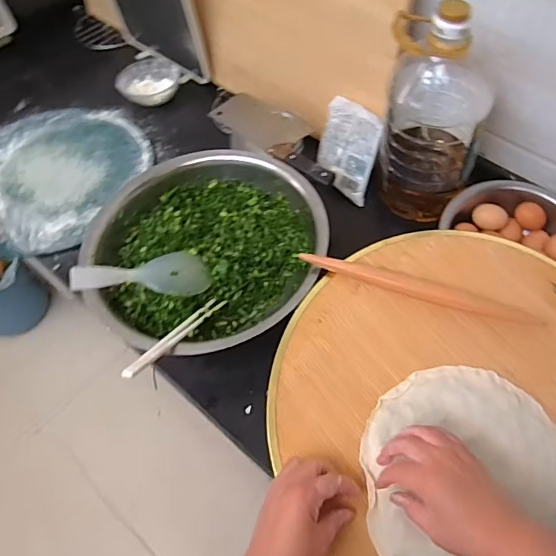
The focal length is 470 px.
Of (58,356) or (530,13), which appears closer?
(530,13)

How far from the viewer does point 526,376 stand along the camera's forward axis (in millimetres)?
547

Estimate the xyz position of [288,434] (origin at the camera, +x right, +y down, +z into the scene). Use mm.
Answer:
(17, 171, 561)

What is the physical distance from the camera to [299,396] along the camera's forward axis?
579 mm

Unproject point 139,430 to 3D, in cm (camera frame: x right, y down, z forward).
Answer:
(-38.1, 42.8, 152.4)

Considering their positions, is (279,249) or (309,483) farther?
(279,249)

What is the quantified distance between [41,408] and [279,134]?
1208 millimetres

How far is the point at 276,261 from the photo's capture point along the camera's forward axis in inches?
30.56

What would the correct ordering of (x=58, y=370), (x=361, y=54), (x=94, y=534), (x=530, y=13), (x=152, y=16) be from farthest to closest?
1. (x=58, y=370)
2. (x=94, y=534)
3. (x=152, y=16)
4. (x=361, y=54)
5. (x=530, y=13)

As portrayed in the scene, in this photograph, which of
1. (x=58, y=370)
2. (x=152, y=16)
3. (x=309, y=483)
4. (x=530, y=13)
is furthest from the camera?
(x=58, y=370)

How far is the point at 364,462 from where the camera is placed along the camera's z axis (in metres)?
0.53

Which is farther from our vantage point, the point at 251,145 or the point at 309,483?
the point at 251,145

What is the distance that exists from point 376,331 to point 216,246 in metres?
0.29

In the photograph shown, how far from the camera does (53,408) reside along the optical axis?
5.262 ft

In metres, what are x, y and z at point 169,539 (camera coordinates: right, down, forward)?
(-0.266, 0.671, 1.400)

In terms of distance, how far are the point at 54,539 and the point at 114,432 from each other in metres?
0.28

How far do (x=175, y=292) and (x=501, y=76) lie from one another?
23.21 inches

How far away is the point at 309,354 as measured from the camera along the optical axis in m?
0.60

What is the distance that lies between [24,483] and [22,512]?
7.1cm

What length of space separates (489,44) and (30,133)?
88.5 cm

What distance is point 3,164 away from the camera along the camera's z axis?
3.181 feet

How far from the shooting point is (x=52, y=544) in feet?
4.82

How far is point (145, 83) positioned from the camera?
103.7 cm
